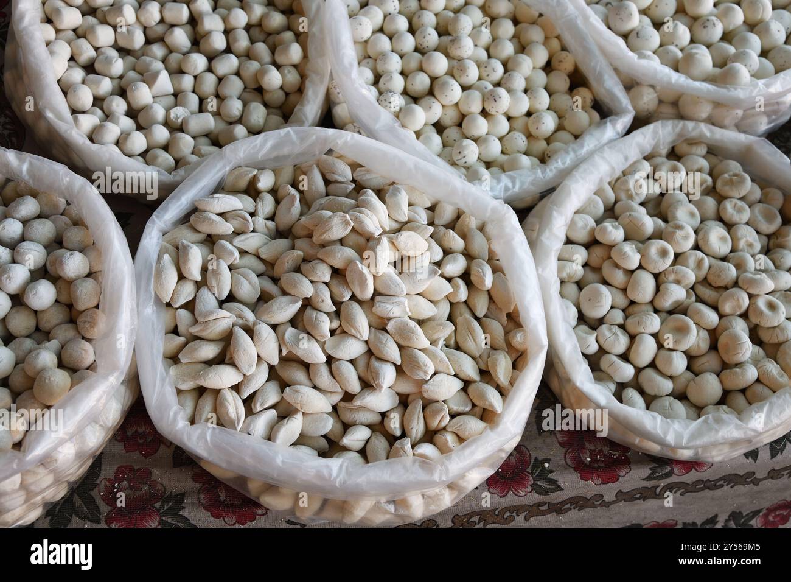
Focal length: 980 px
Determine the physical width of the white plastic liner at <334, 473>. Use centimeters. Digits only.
36.5
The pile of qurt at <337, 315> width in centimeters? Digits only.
34.4
